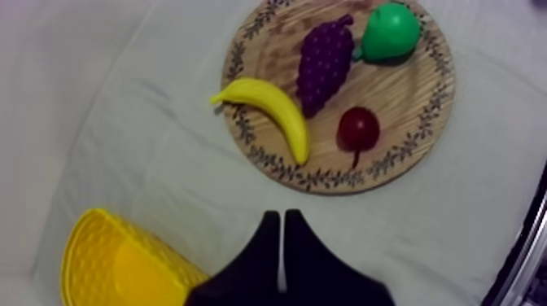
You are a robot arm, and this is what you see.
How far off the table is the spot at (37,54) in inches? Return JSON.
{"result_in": 6.3}
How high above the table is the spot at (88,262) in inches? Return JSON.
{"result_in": 2.5}
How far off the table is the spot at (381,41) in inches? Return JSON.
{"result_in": 1.9}
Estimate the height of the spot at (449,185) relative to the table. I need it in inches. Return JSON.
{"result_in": 0.0}
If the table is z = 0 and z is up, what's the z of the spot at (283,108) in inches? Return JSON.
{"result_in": 1.6}
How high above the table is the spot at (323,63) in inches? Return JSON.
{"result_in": 1.9}
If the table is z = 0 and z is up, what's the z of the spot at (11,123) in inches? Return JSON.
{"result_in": 6.0}
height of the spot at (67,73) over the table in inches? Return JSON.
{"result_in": 3.3}
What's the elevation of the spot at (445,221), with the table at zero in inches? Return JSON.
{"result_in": 0.0}
